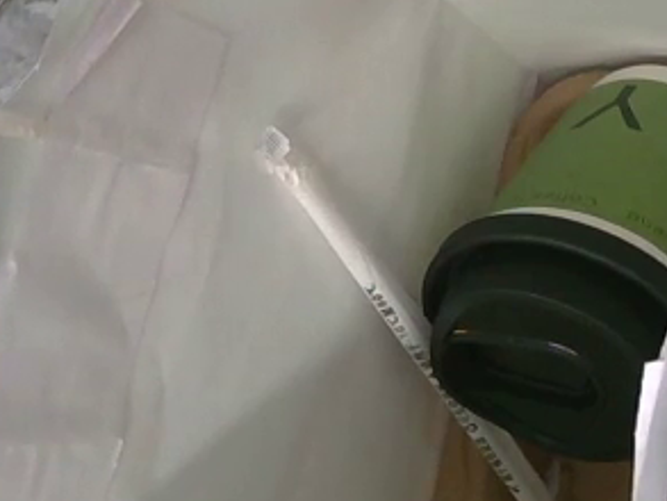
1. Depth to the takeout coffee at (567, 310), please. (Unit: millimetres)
Roughly 239 mm from the viewpoint.
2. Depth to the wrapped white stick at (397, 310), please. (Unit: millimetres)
Roughly 273 mm from the viewpoint.
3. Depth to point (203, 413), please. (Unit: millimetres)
Roughly 223 mm from the viewpoint.
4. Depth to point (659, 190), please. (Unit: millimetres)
Roughly 257 mm from the viewpoint.
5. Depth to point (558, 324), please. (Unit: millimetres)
Roughly 245 mm from the viewpoint.
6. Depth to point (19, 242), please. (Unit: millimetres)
Roughly 167 mm from the viewpoint.
